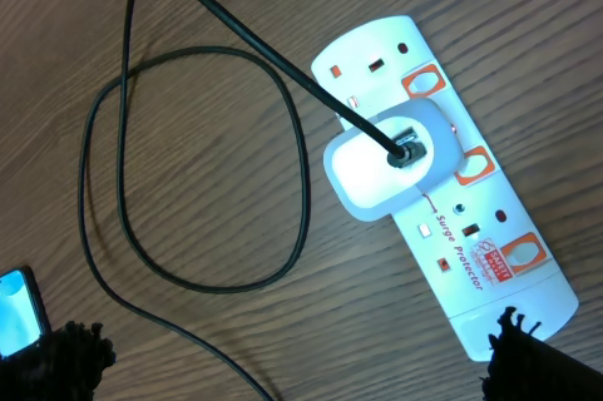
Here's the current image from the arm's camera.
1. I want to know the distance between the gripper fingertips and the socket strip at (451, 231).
6 in
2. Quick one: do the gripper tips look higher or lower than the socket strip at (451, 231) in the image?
lower
